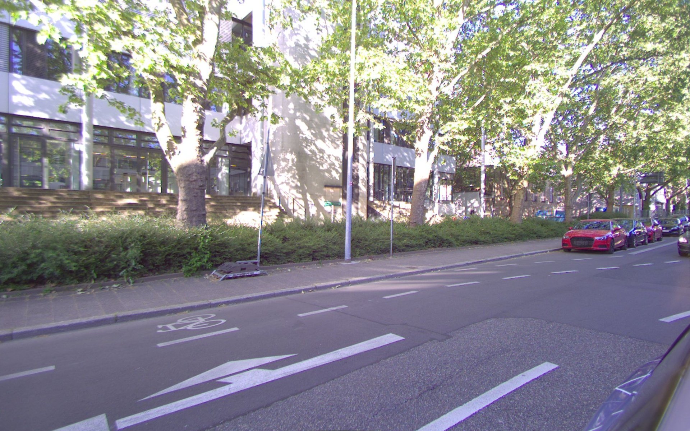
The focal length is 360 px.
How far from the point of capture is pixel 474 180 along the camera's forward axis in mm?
42079

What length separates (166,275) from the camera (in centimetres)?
747

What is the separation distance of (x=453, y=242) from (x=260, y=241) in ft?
28.2

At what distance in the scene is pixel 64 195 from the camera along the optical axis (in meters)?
13.1

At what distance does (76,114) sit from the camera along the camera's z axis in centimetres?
1688

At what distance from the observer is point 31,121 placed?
1954 cm

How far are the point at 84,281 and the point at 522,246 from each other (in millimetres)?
15930

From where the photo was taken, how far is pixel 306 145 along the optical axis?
19434mm

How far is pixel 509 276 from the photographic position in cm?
879

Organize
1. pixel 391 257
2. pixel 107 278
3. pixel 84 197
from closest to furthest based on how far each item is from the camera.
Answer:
pixel 107 278 → pixel 391 257 → pixel 84 197

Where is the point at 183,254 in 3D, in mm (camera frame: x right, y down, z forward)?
(-3519, 922, 7972)

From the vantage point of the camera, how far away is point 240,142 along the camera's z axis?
72.5 feet

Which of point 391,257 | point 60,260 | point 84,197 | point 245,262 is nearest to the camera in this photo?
point 60,260

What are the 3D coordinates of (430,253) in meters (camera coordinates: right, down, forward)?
(3.20, 1.44, 12.64)

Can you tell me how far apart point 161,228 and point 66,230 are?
1773 mm

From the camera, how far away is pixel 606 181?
30502mm

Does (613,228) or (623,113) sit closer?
(613,228)

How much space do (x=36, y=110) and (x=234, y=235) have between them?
1384cm

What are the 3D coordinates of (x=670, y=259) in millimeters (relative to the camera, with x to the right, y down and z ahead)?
(11070, 1564, 11972)

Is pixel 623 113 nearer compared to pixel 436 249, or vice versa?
pixel 436 249

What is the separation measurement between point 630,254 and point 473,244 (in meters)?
5.70

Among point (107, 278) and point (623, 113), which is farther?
point (623, 113)

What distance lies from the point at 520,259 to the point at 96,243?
483 inches
